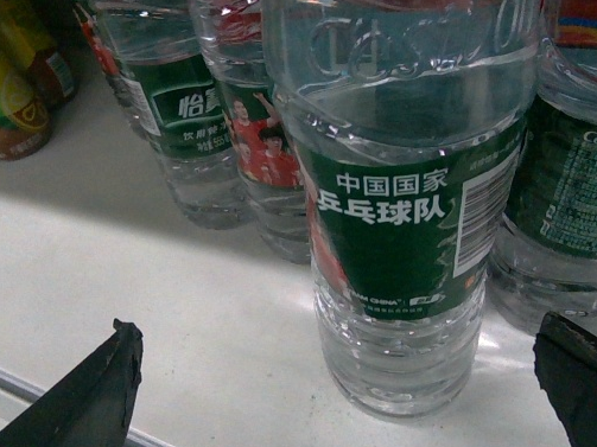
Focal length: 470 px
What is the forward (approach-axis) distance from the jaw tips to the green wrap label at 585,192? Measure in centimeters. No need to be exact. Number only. 6
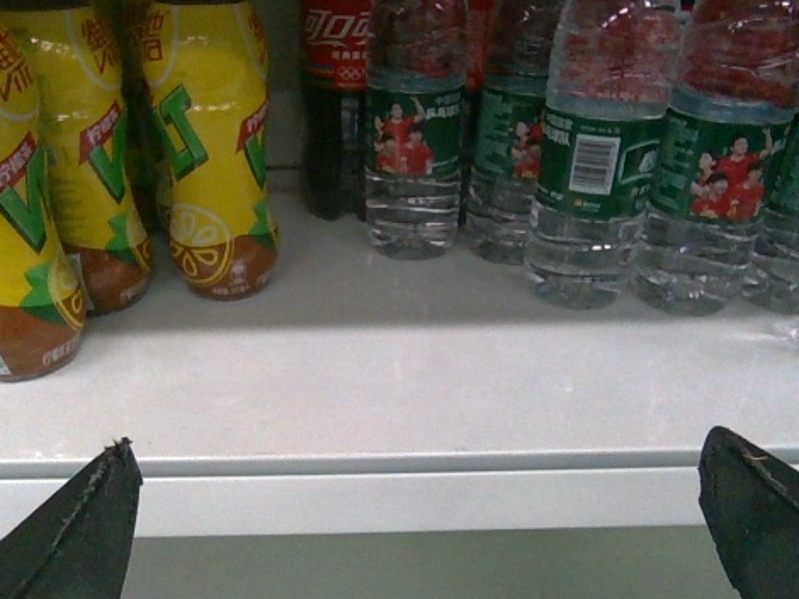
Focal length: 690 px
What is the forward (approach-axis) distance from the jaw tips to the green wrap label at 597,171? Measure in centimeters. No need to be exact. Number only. 28
